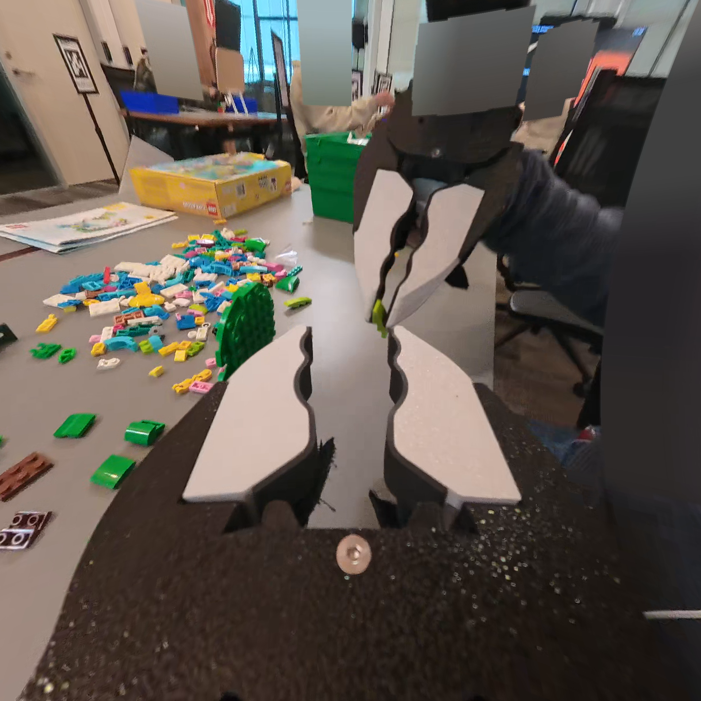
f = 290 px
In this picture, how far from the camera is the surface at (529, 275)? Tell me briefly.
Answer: Depth: 286 mm.
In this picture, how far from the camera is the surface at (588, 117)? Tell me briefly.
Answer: Depth: 829 mm.
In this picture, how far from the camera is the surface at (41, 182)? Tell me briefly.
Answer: Depth: 3007 mm.
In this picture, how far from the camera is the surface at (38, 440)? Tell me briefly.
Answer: Depth: 188 mm.
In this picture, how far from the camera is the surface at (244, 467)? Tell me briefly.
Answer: Depth: 67 mm.
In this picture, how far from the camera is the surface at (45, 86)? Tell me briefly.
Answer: Depth: 2783 mm.
